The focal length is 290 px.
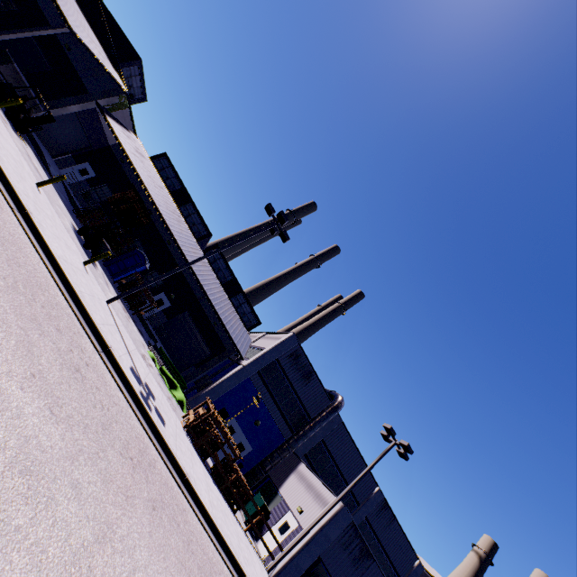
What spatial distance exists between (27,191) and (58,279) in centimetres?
445

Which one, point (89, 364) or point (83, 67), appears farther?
point (83, 67)

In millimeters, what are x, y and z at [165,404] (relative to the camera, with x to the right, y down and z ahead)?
(-5705, 5371, 13375)

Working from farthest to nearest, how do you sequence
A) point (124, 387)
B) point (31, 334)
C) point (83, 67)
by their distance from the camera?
point (83, 67), point (124, 387), point (31, 334)

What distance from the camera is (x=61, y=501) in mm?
3832

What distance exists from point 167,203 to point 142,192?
409 cm

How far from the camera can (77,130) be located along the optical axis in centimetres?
2519

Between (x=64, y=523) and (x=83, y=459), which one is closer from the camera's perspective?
(x=64, y=523)

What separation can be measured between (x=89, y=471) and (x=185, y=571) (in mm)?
3524

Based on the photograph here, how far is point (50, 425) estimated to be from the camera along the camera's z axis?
178 inches

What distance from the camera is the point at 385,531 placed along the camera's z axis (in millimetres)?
25719

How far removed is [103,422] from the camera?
648 cm

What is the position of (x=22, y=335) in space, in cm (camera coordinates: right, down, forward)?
(-482, 86, 524)

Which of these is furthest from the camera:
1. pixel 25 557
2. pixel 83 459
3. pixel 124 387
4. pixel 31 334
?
pixel 124 387

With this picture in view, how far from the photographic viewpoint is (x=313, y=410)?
24.8m

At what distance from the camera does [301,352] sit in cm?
2512

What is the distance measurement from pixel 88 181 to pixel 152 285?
37.4 feet

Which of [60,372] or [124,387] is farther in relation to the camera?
[124,387]

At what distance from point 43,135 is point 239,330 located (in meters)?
23.2

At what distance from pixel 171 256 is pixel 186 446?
20945mm

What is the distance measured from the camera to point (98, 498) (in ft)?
15.4

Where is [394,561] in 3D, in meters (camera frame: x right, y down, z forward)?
(9.42, 24.25, 25.66)

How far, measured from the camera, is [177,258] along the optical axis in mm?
29438
